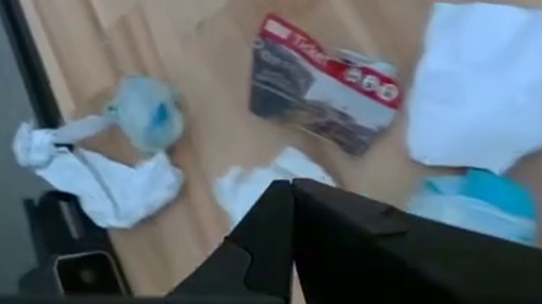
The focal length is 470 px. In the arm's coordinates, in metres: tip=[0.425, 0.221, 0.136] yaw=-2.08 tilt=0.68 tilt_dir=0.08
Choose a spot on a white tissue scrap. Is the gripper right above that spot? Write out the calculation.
White tissue scrap: at (512, 60)
Spot straight below the gripper: (379, 200)
Error right in the image ≈ 0.064 m
Error up in the image ≈ 0.064 m
Image right, in the arm's axes = (cos(yaw), sin(yaw)) = (cos(-2.08), sin(-2.08)) = (-0.487, -0.873)
Image up, in the arm's axes = (-sin(yaw), cos(yaw)) = (0.873, -0.487)
Move = error right * image right + error up * image up = 0.064 * (-0.487, -0.873) + 0.064 * (0.873, -0.487) = (0.025, -0.087) m
Target = tip + move = (0.425, 0.221) + (0.025, -0.087) = (0.450, 0.134) m
Distance to move = sqrt(0.025^2 + (-0.087)^2) = 0.091 m
Lined up (within 0.02 m)? 0.091 >= 0.02, so no
